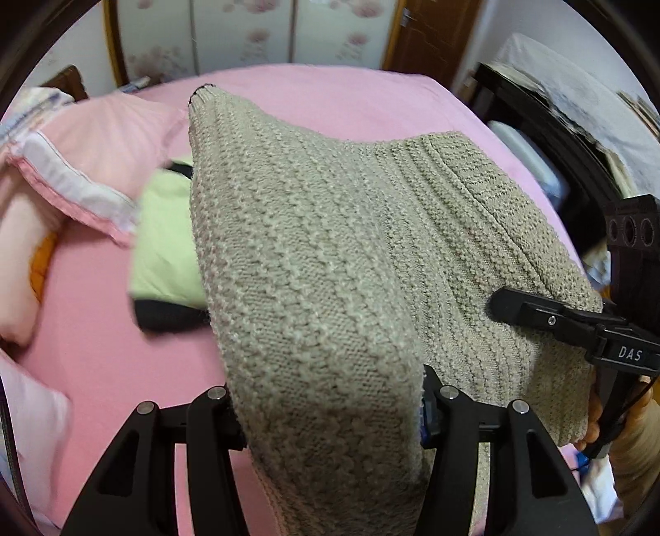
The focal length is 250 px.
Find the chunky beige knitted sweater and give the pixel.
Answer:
[330,255]

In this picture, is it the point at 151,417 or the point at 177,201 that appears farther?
the point at 177,201

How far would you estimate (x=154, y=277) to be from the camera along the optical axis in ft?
1.04

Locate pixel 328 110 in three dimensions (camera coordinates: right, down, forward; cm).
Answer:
(-0.4, -55.0, 69.2)

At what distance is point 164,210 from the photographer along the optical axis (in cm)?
37.5

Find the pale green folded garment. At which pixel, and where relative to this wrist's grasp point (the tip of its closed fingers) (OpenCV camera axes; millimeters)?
(164, 242), offset (-263, -95, 212)

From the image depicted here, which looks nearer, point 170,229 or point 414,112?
point 170,229

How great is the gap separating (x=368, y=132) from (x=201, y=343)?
2.209 ft

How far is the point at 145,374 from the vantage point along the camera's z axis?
0.30 m

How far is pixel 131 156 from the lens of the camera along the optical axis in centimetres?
43.4

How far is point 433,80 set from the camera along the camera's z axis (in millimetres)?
1024

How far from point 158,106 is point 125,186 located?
1.547 ft

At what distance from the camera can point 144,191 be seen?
0.39m

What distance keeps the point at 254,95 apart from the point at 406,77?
84.2cm

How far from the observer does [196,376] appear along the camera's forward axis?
12.63 inches

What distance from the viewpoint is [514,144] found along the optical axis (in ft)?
3.33

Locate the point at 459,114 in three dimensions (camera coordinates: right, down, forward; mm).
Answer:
(561, -715, 818)

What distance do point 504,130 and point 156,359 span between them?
6.006ft

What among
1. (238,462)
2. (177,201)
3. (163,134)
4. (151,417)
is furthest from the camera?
(163,134)
